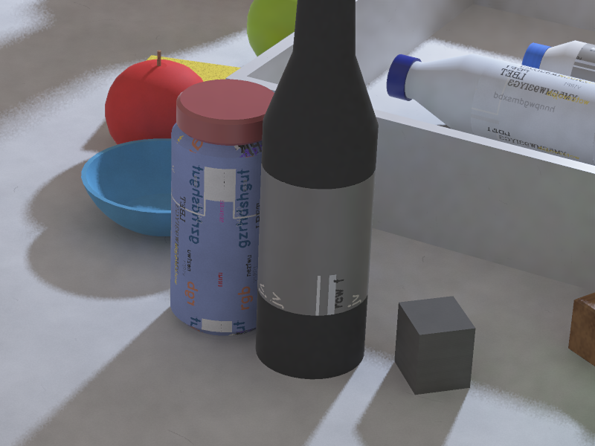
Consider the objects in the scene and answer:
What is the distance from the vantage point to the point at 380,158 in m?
1.178

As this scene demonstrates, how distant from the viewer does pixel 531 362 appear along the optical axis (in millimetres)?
1071

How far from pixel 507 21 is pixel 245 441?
23.73 inches

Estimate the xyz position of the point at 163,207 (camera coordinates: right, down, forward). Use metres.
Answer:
(-0.083, -0.010, 1.208)

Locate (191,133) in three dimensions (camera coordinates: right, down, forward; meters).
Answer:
(-0.056, -0.047, 1.029)

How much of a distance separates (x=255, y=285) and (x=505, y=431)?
0.161 m

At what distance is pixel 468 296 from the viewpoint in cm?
113.2

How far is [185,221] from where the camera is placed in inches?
41.46

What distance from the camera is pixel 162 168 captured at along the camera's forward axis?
4.034 ft

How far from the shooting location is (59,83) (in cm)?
137.5

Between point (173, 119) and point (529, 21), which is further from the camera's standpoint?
point (529, 21)

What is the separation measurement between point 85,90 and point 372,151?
1.357 feet

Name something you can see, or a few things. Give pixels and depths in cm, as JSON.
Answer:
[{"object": "block", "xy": [434, 345], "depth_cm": 102.6}]

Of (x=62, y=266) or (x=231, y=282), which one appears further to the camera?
(x=62, y=266)

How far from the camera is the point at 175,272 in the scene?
42.35 inches

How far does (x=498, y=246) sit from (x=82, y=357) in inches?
10.45

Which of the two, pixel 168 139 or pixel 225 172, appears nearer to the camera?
pixel 225 172

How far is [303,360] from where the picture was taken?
3.420 ft
